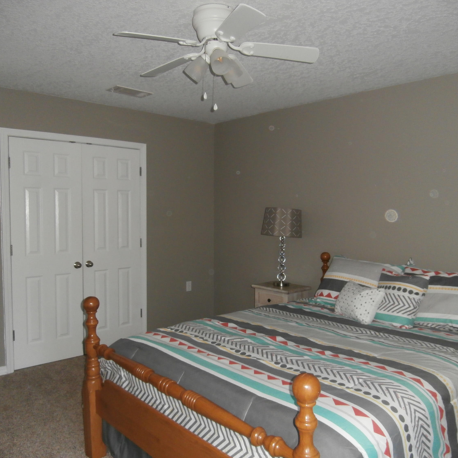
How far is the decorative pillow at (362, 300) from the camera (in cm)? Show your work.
Edges: (339, 293), (377, 309)
Actual size ≈ 28.5 cm
Size in the image = √((377 − 339)² + (309 − 293)²) = 41 px
Focal length ≈ 420 px
Depth = focal length × actual size / size in the image = 420 × 28.5 / 41 = 292.0 cm
